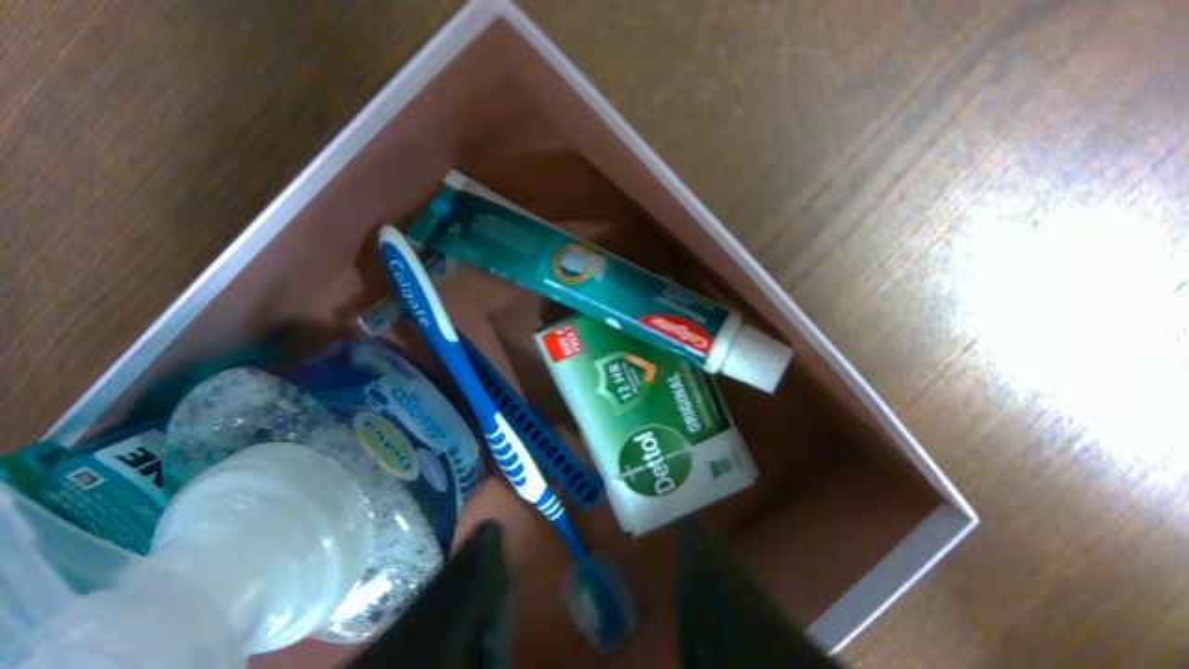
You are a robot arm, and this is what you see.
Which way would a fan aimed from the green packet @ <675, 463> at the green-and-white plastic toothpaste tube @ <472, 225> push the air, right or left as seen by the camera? Left.
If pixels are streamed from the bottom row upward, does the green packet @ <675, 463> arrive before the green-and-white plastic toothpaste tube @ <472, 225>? Yes.
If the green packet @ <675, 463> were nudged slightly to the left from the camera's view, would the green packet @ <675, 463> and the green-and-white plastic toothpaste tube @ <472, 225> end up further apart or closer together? Closer together.
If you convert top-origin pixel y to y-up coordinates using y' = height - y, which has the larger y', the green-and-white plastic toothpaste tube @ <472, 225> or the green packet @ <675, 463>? The green-and-white plastic toothpaste tube.
